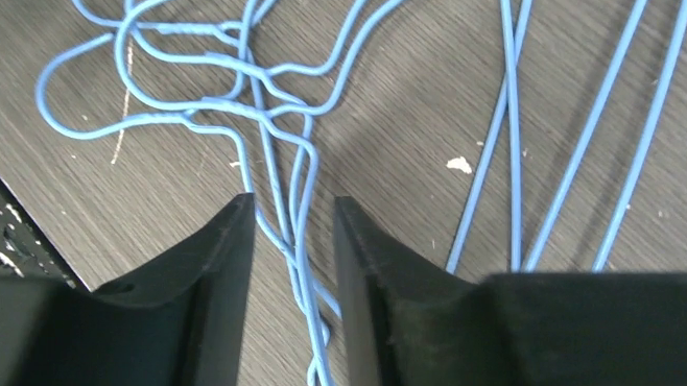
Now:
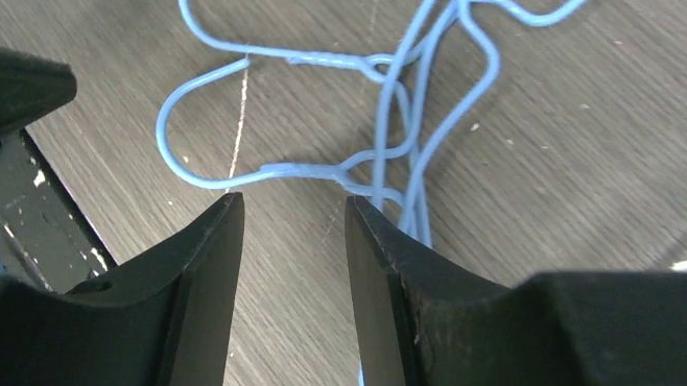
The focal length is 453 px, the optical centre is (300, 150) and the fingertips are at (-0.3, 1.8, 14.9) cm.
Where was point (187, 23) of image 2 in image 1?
[76, 1]
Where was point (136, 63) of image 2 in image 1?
[40, 39]
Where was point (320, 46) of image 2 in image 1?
[184, 17]
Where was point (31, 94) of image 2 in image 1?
out of view
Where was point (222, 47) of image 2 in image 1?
[106, 19]
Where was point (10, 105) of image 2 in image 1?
out of view
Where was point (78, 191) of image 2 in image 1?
out of view
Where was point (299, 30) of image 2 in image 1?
[170, 4]
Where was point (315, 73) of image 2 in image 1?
[185, 39]
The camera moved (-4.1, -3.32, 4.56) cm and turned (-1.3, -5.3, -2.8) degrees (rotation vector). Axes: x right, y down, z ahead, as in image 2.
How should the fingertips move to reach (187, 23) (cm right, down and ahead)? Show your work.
In image 1: (76, 1)
Lens distortion: small
Corrected for the turn = (76, 1) rotated by (1.3, 5.3, 2.8) degrees = (132, -14)
Parallax in x = 132 - 187 = -55 px
Pixels from centre = 132 - 300 = -168 px
Depth = (focal length × move right - pixels from centre × move ahead) / parallax = (453 × (-4.1) - (-168) × 4.56) / (-55) = (-1857.3 - (-766.08)) / (-55) = -1091.22 / (-55) = 19.8 cm
Right of the camera = (x - centre x) × depth / focal length = (187 - 300) × 19.8 / 453 = -4.9 cm
Down from the camera = (y - centre y) × depth / focal length = (23 - 150) × 19.8 / 453 = -5.6 cm
Offset = (right, down, depth) - fingertips = (-4.9, -5.6, 19.8) - (-0.3, 1.8, 14.9) = (-4.6, -7.4, 4.9) cm
Would closing now pinch that exact spot? no
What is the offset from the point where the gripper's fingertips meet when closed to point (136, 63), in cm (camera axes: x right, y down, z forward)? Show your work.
In image 1: (40, 39)
Lens distortion: small
Corrected for the turn = (40, 39) rotated by (1.3, 5.3, 2.8) degrees = (97, 22)
Parallax in y = 22 - 63 = -41 px
Pixels from centre = 22 - 150 = -128 px
Depth = (focal length × move down - pixels from centre × move ahead) / parallax = (453 × (-3.32) - (-128) × 4.56) / (-41) = (-1503.96 - (-583.68)) / (-41) = -920.28 / (-41) = 22.4 cm
Right of the camera = (x - centre x) × depth / focal length = (136 - 300) × 22.4 / 453 = -8.1 cm
Down from the camera = (y - centre y) × depth / focal length = (63 - 150) × 22.4 / 453 = -4.3 cm
Offset = (right, down, depth) - fingertips = (-8.1, -4.3, 22.4) - (-0.3, 1.8, 14.9) = (-7.8, -6.1, 7.5) cm
Would closing now pinch that exact spot? no
